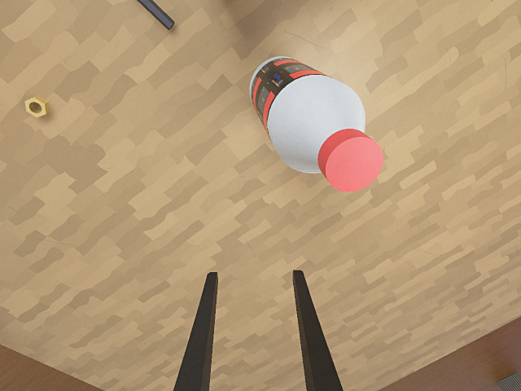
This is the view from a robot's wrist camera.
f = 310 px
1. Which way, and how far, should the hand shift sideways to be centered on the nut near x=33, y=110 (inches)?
Just about 8.0 in to the left.
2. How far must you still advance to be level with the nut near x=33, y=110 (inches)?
I'd say 8.0 in.
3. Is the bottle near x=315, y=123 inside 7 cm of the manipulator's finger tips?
no
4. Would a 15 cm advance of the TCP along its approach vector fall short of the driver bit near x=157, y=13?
yes
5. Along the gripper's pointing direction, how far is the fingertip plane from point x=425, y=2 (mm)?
Point x=425, y=2 is 257 mm ahead.
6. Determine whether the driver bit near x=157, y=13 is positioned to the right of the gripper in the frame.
no
